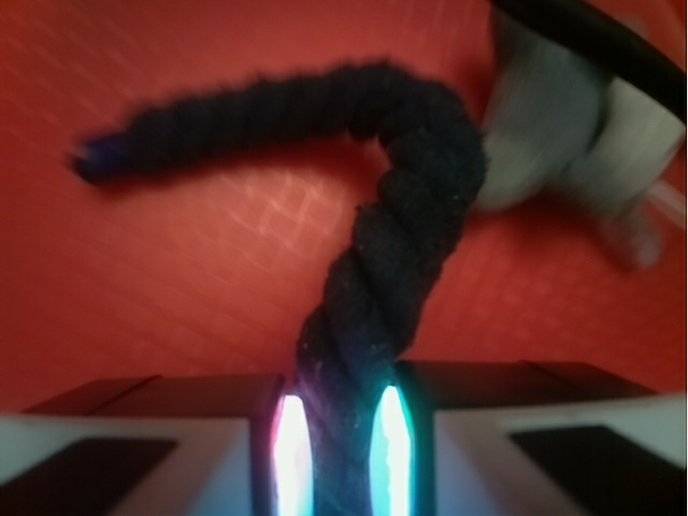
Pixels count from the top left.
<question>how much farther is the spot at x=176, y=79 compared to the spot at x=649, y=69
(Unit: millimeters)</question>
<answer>27</answer>
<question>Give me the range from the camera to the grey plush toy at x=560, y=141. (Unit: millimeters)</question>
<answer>86</answer>
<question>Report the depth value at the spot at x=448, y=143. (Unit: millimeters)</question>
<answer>75</answer>
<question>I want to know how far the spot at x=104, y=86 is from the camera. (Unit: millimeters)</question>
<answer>99</answer>
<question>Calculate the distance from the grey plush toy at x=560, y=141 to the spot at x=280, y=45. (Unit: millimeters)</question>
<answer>84</answer>
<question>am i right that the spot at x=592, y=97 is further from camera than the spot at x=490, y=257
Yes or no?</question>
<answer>No</answer>
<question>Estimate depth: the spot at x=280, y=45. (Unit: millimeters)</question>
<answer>105</answer>
